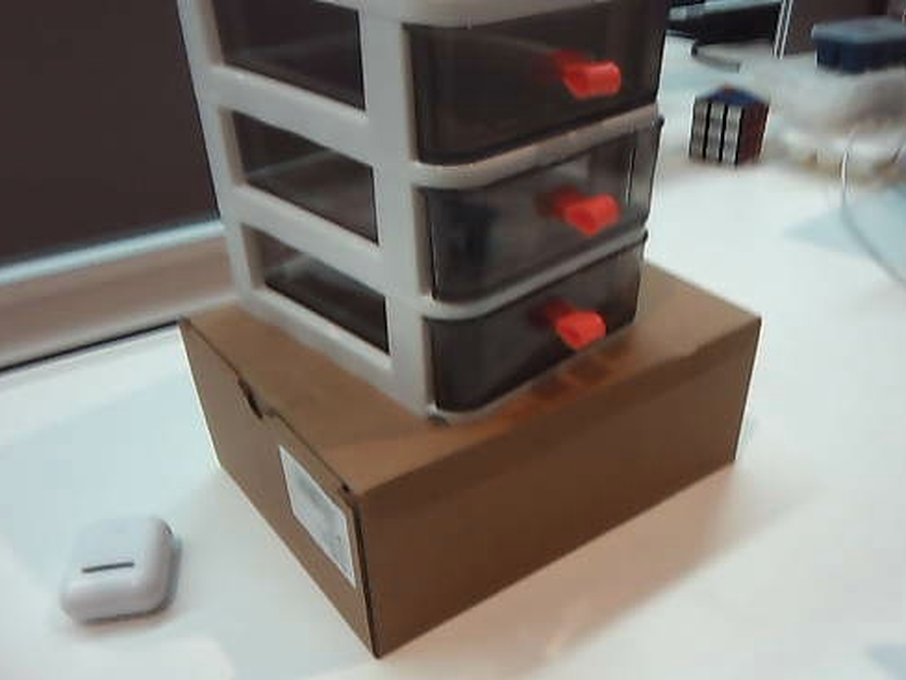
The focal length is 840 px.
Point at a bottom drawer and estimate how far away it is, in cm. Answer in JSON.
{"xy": [482, 356], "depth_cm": 34.2}
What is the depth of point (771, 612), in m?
0.388
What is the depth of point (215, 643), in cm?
36.9
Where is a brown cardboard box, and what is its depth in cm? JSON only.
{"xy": [412, 517], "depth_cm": 33.8}
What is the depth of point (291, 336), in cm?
40.3
